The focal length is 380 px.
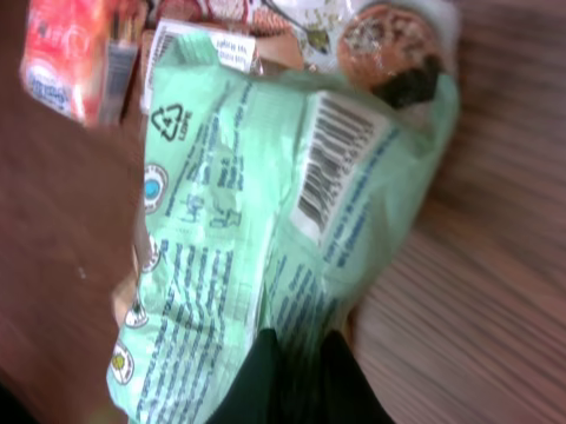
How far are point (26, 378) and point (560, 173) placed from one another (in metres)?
0.433

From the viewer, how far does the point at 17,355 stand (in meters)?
0.357

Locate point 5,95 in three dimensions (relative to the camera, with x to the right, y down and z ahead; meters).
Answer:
(-0.190, -0.080, 0.276)

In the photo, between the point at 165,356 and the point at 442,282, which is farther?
the point at 442,282

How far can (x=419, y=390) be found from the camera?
0.565ft

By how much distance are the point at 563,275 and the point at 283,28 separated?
147 millimetres

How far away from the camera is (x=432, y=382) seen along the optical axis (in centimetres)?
16.8

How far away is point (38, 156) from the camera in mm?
273

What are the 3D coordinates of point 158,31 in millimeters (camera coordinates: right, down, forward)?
(-56, -82, 178)

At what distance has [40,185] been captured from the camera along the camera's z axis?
27.9 centimetres

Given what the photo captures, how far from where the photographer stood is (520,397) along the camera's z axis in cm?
15.0

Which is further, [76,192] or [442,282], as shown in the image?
[76,192]

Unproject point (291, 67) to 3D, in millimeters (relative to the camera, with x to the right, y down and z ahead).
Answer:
(4, -60, 159)

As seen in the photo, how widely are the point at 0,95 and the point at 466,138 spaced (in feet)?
0.997

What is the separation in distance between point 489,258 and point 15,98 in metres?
0.306

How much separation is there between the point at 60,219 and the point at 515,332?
0.283 m

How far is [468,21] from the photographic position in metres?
0.131

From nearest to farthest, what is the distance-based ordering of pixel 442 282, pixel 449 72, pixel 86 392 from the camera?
pixel 449 72
pixel 442 282
pixel 86 392

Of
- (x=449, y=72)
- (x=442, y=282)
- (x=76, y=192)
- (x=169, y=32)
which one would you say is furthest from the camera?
(x=76, y=192)

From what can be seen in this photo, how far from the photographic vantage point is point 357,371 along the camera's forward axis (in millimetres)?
70

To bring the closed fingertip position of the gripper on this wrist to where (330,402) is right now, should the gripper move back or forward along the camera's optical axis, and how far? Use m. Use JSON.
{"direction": "back", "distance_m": 0.033}

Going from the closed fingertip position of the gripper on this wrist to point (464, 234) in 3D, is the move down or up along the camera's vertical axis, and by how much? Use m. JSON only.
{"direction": "up", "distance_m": 0.025}

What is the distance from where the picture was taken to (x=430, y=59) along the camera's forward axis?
0.423 feet

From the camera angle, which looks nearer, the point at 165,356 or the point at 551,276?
the point at 165,356

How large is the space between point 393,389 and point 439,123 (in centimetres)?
12.6

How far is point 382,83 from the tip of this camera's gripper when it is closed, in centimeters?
9.6

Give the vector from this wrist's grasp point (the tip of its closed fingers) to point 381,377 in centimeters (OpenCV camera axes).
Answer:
(4.0, 4.5, 8.6)
